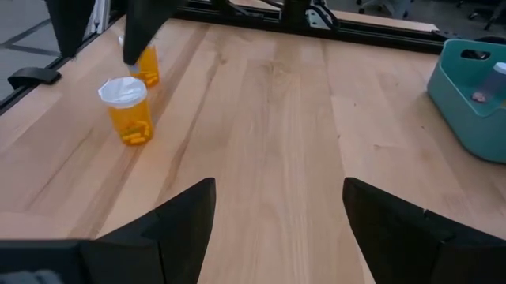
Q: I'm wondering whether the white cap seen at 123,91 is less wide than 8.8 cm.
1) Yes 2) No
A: 1) Yes
